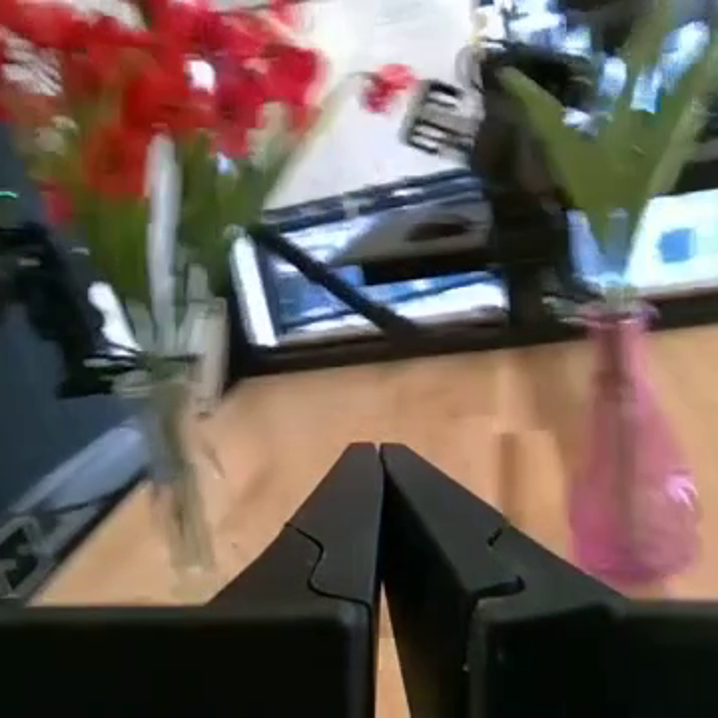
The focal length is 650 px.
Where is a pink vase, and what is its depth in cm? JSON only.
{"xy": [633, 489], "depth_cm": 34.6}
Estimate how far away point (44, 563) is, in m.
0.471
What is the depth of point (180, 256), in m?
0.349
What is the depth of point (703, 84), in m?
0.255
